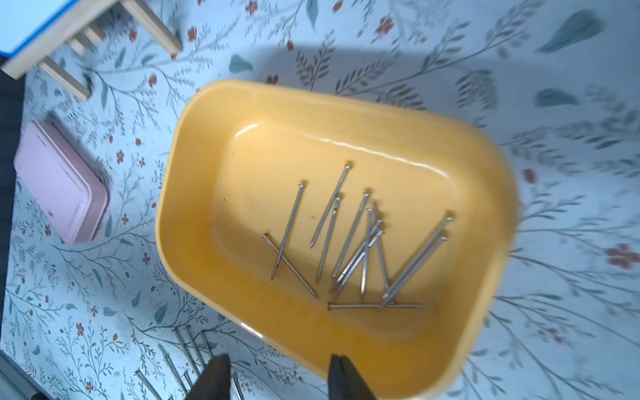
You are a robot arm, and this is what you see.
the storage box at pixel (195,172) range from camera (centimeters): 24.3
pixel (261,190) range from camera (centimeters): 27.2
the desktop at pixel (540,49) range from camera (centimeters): 21.3
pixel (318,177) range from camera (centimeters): 25.3
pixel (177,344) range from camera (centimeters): 30.3
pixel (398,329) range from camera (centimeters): 22.6
